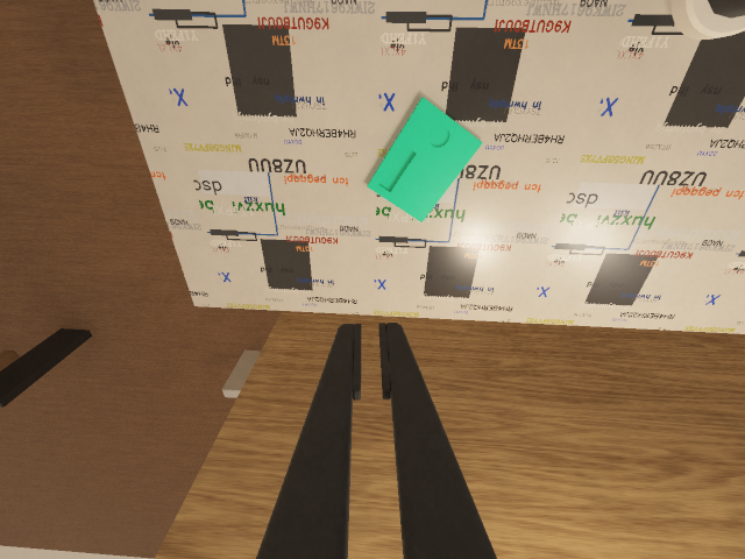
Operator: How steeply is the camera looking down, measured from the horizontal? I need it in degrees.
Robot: approx. 59 deg
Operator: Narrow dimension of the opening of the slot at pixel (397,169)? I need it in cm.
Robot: approx. 1.6 cm
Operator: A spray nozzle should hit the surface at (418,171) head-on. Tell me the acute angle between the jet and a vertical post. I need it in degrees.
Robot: approx. 0 deg
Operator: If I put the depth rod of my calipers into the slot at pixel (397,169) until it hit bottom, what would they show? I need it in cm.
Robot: approx. 0.5 cm
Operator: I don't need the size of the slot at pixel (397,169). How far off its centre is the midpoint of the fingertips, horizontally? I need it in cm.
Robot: approx. 2.0 cm
